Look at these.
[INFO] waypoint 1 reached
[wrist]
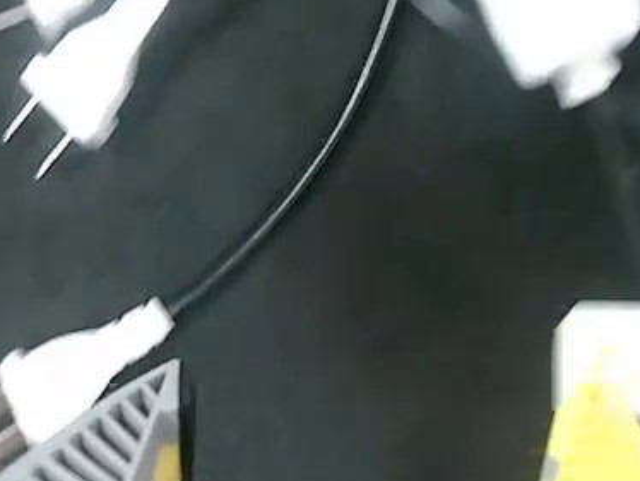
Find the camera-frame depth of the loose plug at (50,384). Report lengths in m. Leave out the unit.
0.174
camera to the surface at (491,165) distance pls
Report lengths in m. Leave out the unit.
0.198
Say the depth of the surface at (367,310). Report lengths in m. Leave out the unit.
0.194
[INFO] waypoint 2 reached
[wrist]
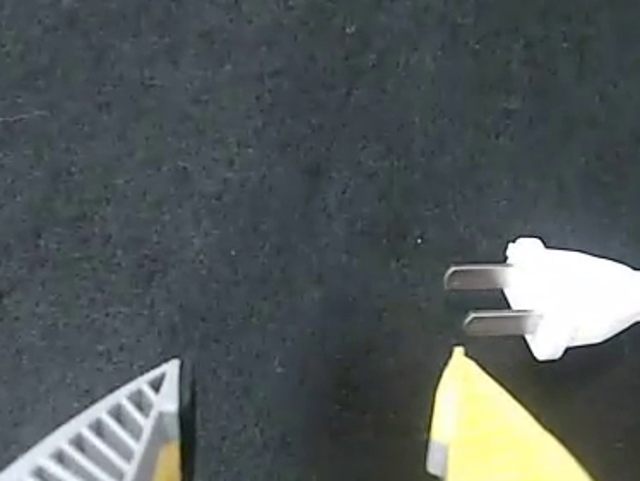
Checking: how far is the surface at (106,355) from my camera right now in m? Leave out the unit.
0.162
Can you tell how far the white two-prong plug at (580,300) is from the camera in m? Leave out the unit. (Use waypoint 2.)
0.155
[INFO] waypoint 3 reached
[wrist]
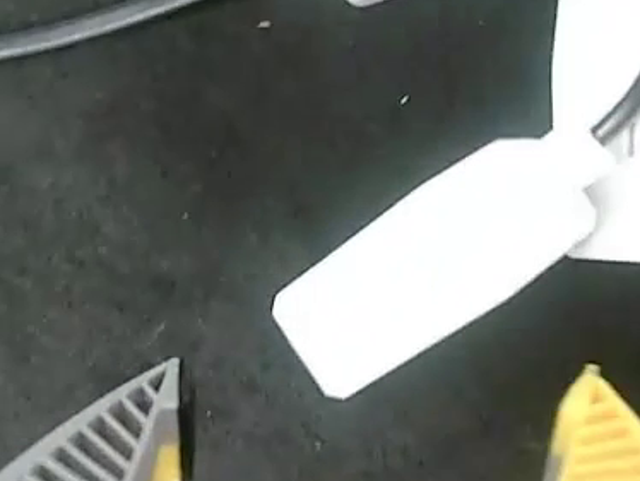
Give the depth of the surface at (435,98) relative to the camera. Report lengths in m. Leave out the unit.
0.153
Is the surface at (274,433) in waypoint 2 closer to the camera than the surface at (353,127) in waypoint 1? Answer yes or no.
yes
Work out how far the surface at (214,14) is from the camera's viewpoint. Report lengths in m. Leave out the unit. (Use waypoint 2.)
0.172
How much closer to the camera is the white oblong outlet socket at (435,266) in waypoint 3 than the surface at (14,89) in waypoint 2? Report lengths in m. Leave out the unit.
0.042
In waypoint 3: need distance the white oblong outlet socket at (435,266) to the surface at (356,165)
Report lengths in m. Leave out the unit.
0.037
